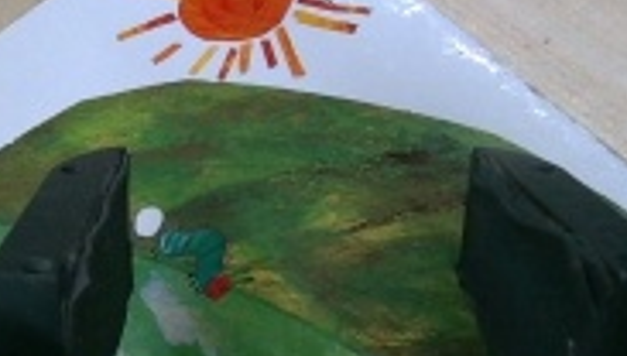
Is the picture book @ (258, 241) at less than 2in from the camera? No.
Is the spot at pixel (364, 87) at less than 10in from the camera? Yes.
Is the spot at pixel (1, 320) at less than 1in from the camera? No.
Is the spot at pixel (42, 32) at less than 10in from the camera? Yes.
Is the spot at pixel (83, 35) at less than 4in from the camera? No.
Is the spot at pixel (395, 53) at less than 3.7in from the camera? No.
